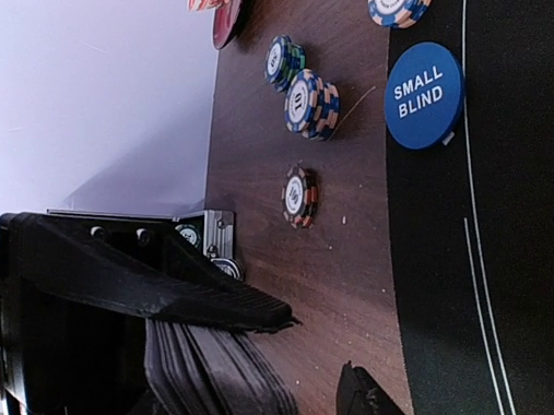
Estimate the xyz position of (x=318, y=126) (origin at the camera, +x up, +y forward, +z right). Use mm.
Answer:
(50, 226, 26)

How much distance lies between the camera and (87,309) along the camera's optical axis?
11.9 centimetres

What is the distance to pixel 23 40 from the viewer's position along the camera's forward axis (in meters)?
0.470

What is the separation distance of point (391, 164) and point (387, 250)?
4.2 centimetres

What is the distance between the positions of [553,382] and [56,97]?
2.133 ft

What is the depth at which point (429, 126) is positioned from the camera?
14.4cm

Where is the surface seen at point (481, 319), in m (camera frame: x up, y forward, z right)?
(-0.042, 0.119, 0.076)

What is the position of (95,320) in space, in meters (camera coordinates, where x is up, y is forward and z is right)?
(-0.043, 0.123, -0.067)

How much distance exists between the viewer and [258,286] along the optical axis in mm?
328

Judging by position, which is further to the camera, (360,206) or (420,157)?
(360,206)

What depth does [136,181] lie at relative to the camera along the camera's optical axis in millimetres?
566

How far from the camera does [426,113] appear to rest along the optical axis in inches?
5.75

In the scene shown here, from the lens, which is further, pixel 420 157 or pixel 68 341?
pixel 420 157

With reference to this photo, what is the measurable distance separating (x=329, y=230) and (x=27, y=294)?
17.2 cm

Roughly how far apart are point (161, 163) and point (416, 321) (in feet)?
1.683

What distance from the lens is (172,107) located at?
22.93 inches

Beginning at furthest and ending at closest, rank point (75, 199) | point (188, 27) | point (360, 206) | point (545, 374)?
point (188, 27) → point (75, 199) → point (360, 206) → point (545, 374)

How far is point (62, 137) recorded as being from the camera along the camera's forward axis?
51.4 cm

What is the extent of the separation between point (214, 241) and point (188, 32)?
40.4cm

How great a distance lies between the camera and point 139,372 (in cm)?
13.8

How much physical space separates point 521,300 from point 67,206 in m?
0.590

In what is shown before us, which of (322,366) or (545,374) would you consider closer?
(545,374)

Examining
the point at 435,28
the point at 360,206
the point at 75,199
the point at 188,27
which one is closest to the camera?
the point at 435,28
